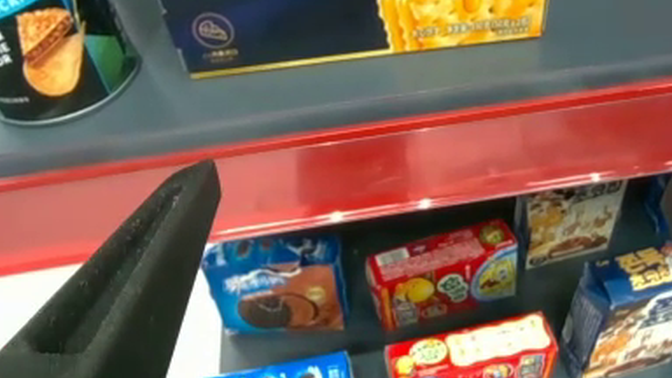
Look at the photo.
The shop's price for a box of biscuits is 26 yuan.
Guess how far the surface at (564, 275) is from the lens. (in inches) 24.6 inches
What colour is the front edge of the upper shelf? red
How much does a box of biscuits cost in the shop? A box of biscuits costs 26 yuan.
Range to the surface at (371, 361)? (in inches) 23.1 inches
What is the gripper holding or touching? The gripper does not appear to be holding or touching anything.
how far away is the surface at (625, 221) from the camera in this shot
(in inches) 25.5 inches
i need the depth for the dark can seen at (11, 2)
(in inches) 8.6 inches
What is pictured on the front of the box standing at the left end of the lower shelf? dark round cookies
